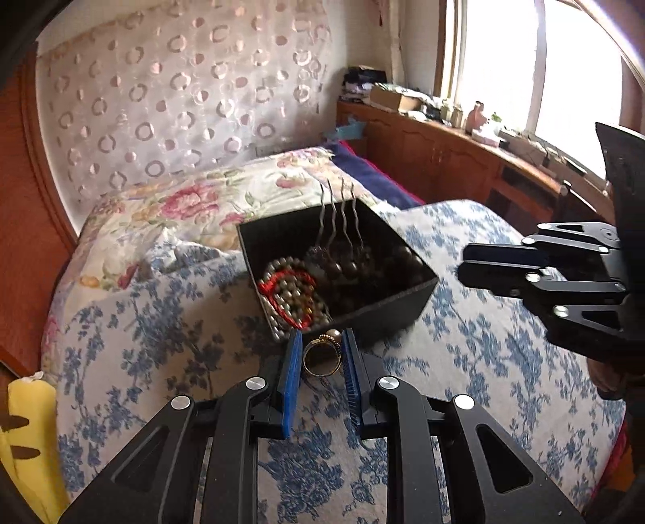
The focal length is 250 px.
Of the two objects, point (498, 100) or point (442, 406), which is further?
point (498, 100)

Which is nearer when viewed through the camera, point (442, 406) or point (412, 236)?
point (442, 406)

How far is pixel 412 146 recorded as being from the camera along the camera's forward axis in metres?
1.37

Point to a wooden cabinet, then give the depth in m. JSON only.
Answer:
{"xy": [452, 153], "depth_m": 1.136}

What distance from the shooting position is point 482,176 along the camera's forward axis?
3.376 feet

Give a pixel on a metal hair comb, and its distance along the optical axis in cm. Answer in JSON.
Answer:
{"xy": [343, 218], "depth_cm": 24.5}

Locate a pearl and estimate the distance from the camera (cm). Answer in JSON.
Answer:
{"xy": [323, 355], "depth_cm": 17.5}

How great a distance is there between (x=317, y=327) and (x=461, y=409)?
93 millimetres

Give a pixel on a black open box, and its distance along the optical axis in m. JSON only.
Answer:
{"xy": [387, 310], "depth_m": 0.163}

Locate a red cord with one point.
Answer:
[292,296]

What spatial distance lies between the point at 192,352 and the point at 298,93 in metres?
2.06

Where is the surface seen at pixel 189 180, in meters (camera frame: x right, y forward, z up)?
(-0.657, 1.045, 0.467)

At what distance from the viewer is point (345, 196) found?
0.93 m

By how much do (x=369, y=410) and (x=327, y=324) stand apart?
74 mm

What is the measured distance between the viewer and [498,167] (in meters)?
0.92

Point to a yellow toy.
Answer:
(28, 435)

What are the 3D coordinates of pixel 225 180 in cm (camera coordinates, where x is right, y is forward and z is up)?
(-44.6, 102.6, 43.1)

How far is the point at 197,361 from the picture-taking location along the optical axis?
0.18 meters

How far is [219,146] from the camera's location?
1.62 m

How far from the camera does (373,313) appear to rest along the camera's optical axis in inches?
6.14

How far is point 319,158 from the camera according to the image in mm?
1209

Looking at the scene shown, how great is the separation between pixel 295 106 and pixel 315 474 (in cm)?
214.1

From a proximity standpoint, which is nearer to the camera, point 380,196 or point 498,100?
point 380,196
